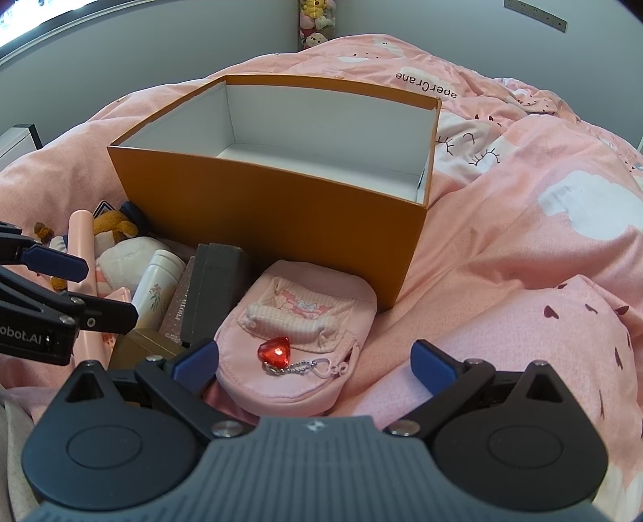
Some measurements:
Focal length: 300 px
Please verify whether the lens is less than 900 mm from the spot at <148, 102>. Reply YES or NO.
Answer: YES
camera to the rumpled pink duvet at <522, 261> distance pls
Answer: about 207 mm
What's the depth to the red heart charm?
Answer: about 171 mm
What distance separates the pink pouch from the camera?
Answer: about 177 mm
